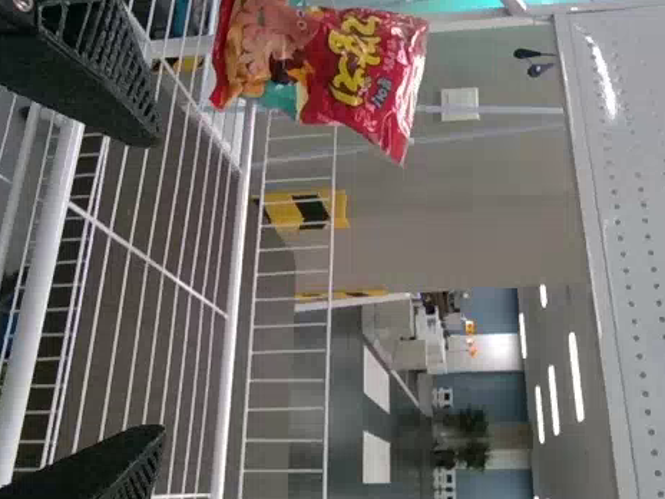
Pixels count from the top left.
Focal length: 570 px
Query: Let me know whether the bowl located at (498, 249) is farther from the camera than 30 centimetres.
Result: I don't see any bowl in this image.
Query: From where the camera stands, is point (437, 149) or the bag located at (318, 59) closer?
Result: It looks like the bag located at (318, 59) is nearer.
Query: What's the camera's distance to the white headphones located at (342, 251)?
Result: I'd need a view that shows the white headphones, and this one doesn't.
